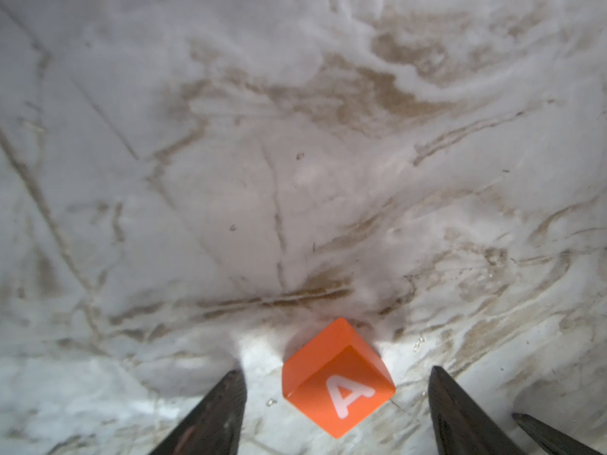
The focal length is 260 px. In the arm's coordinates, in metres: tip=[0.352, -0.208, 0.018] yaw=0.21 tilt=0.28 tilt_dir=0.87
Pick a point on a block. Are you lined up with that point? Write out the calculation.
Block: pixel (337, 380)
Going straight down, the gripper lands at: (336, 381)
Offset right in the picture ≈ -0.001 m
Offset up in the picture ≈ 0.007 m
Picture right, in the arm's axes = (cos(yaw), sin(yaw)) = (cos(0.21), sin(0.21)) = (0.978, 0.208)
Picture up, in the arm's axes = (-sin(yaw), cos(yaw)) = (-0.208, 0.978)
Move = offset right × picture right + offset up × picture up = -0.001 × (0.978, 0.208) + 0.007 × (-0.208, 0.978) = (-0.002, 0.007) m
Goal = tip + move = (0.352, -0.208) + (-0.002, 0.007) = (0.350, -0.201) m
Distance to move = √((-0.002)² + 0.007²) = 0.007 m
Lined up (within 0.02 m)? 0.007 < 0.02, so yes
